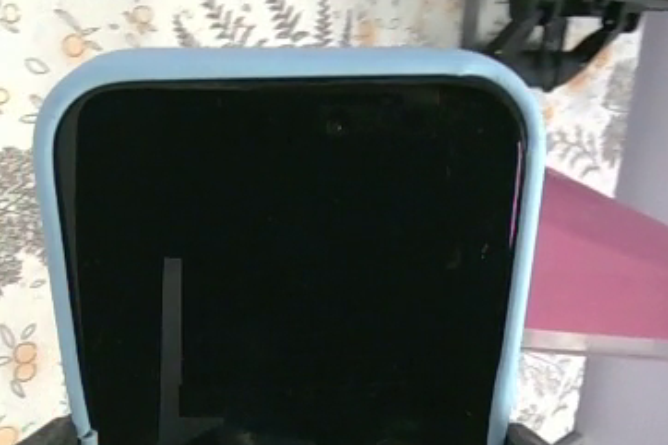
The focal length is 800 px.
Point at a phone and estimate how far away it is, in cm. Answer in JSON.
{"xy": [294, 189], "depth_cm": 11.6}
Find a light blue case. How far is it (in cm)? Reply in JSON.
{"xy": [148, 65], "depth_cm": 11.0}
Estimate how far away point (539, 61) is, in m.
0.503
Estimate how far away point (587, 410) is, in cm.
80.9
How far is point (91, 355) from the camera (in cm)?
12.6
